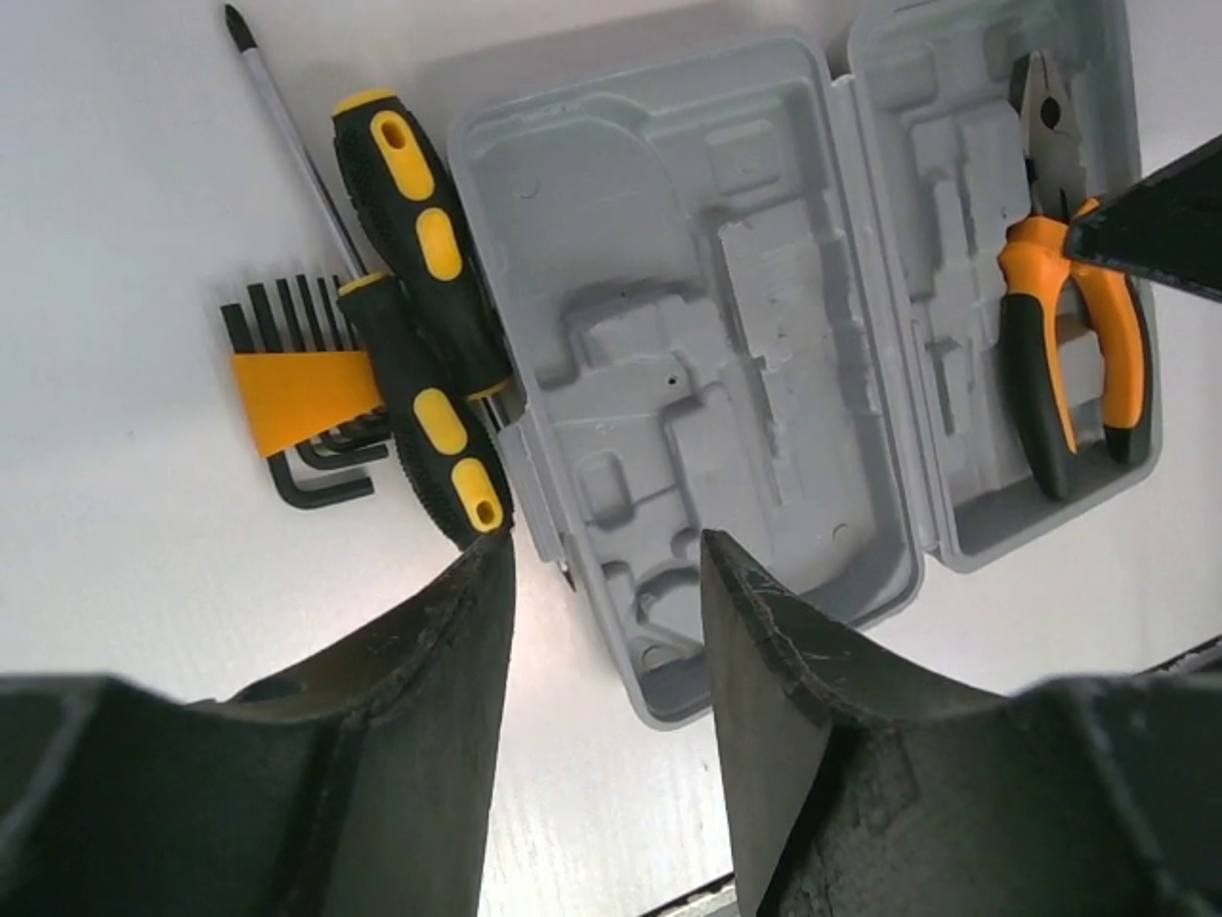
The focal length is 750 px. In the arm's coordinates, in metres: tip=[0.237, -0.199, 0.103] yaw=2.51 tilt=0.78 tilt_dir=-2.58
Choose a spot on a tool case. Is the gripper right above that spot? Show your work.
Tool case: at (739, 247)
Where the gripper would land: (519, 482)
Gap right in the image ≈ 0.076 m
Gap up in the image ≈ 0.070 m
Image right, in the arm's axes = (cos(yaw), sin(yaw)) = (cos(2.51), sin(2.51)) = (-0.807, 0.590)
Image up, in the arm's axes = (-sin(yaw), cos(yaw)) = (-0.590, -0.807)
Move = gap right * image right + gap up * image up = 0.076 * (-0.807, 0.590) + 0.070 * (-0.590, -0.807) = (-0.103, -0.012) m
Target = tip + move = (0.237, -0.199) + (-0.103, -0.012) = (0.134, -0.211) m
Length of the move = sqrt((-0.103)^2 + (-0.012)^2) = 0.104 m
Lined up (within 0.02 m)? 0.104 >= 0.02, so no
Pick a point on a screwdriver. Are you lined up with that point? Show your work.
Screwdriver: at (396, 180)
Where the gripper would land: (519, 482)
Gap right in the image ≈ -0.032 m
Gap up in the image ≈ 0.082 m
Image right, in the arm's axes = (cos(yaw), sin(yaw)) = (cos(2.51), sin(2.51)) = (-0.807, 0.590)
Image up, in the arm's axes = (-sin(yaw), cos(yaw)) = (-0.590, -0.807)
Move = gap right * image right + gap up * image up = -0.032 * (-0.807, 0.590) + 0.082 * (-0.590, -0.807) = (-0.023, -0.085) m
Target = tip + move = (0.237, -0.199) + (-0.023, -0.085) = (0.214, -0.284) m
Length of the move = sqrt((-0.023)^2 + (-0.085)^2) = 0.088 m
Lined up (within 0.02 m)? 0.088 >= 0.02, so no
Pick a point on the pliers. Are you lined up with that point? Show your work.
Pliers: at (1037, 268)
Where the gripper would land: (519, 482)
Gap right in the image ≈ 0.191 m
Gap up in the image ≈ 0.066 m
Image right, in the arm's axes = (cos(yaw), sin(yaw)) = (cos(2.51), sin(2.51)) = (-0.807, 0.590)
Image up, in the arm's axes = (-sin(yaw), cos(yaw)) = (-0.590, -0.807)
Move = gap right * image right + gap up * image up = 0.191 * (-0.807, 0.590) + 0.066 * (-0.590, -0.807) = (-0.193, 0.059) m
Target = tip + move = (0.237, -0.199) + (-0.193, 0.059) = (0.044, -0.140) m
Length of the move = sqrt((-0.193)^2 + 0.059^2) = 0.202 m
Lined up (within 0.02 m)? 0.202 >= 0.02, so no
